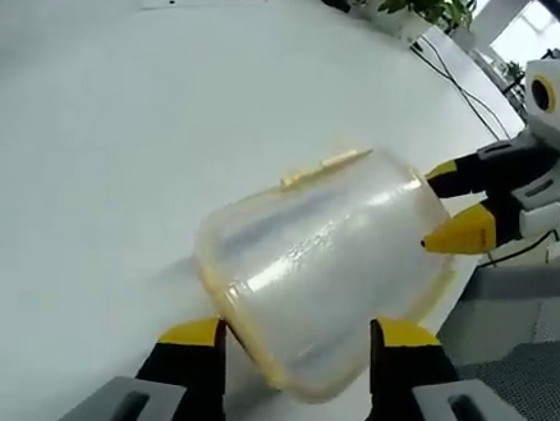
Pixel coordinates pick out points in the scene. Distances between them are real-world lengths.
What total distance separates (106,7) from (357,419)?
1.987ft

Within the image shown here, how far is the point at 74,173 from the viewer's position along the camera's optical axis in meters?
0.171

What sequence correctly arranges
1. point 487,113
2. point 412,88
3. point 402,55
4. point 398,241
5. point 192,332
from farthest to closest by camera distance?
1. point 487,113
2. point 402,55
3. point 412,88
4. point 398,241
5. point 192,332

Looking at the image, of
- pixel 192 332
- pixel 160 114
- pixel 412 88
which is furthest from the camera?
pixel 412 88

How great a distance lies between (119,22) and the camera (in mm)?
264

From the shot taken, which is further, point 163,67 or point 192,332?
point 163,67

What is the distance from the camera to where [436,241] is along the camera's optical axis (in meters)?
0.147

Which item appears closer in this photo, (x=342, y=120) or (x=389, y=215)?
(x=389, y=215)

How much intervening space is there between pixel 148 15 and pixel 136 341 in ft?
1.343

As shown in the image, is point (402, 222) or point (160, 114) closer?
point (402, 222)

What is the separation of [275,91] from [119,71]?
7.25 inches

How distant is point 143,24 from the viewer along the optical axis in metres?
0.276

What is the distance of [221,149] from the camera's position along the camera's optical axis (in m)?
0.231

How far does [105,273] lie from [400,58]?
694mm

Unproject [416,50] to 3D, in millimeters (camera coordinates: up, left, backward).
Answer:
(477, -401, -631)

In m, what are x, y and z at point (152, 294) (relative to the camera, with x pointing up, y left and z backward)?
(-0.056, 0.085, -0.160)

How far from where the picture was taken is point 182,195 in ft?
0.654

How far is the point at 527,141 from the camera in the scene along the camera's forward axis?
0.144 m

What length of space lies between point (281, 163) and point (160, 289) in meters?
0.152

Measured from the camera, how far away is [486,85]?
97.6 cm

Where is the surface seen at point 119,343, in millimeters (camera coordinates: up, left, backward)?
(-87, 105, -137)

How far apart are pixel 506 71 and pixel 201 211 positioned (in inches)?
158.07

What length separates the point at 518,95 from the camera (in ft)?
6.086
